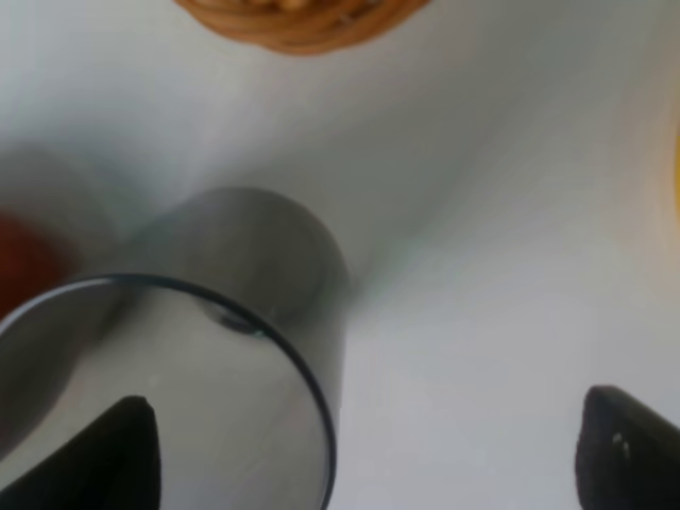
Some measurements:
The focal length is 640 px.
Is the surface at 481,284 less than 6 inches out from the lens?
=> no
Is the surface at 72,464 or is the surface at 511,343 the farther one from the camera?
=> The surface at 511,343 is deeper.
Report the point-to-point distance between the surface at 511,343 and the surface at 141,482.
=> That's roughly 5.2 inches.
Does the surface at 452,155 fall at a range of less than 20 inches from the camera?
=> yes
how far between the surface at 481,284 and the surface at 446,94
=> I get 2.4 inches.
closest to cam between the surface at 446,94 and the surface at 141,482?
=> The surface at 141,482 is closer.
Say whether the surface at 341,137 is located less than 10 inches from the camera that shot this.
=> yes
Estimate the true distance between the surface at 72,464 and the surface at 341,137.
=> Estimated: 5.0 inches.
